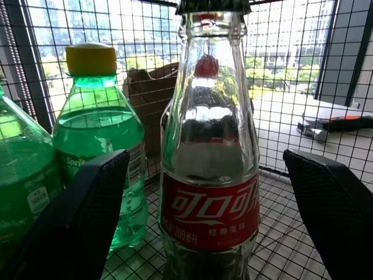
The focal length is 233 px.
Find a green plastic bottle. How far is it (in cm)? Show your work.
Position in the image: (102, 140)
Edge pixels: (61, 161), (144, 130)
Apparent span = √((144 - 61)² + (161 - 130)²) = 89 px
Physical span ≈ 6.0 cm
Distance = focal length × physical span / apparent span = 233 × 6.0 / 89 = 15.7 cm
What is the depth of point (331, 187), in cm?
7.0
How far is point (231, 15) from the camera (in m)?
0.089
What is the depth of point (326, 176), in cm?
7.3
